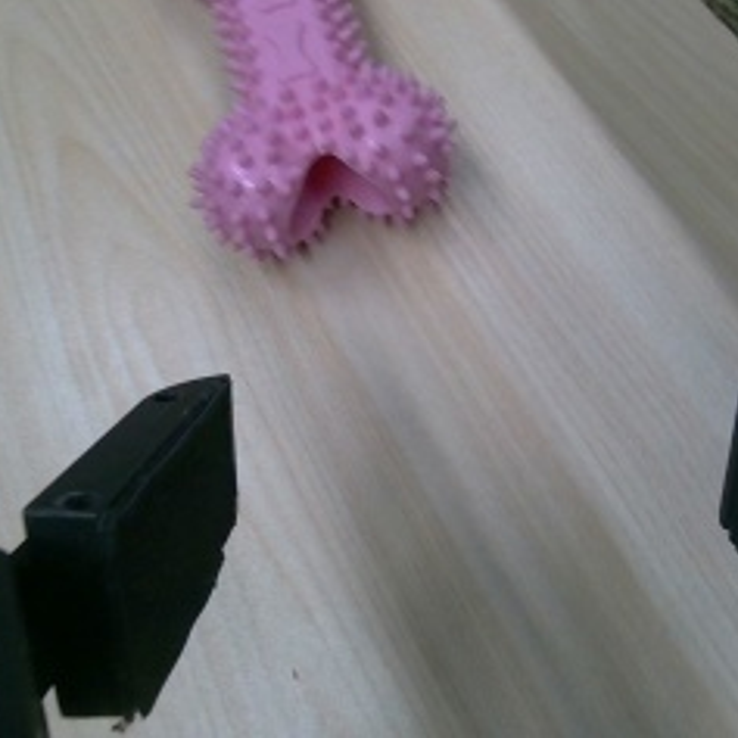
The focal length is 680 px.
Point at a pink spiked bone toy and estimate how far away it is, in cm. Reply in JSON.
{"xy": [334, 135], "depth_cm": 14.1}
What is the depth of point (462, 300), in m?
0.16
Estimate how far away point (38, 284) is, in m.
0.17
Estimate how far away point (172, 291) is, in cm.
16.5
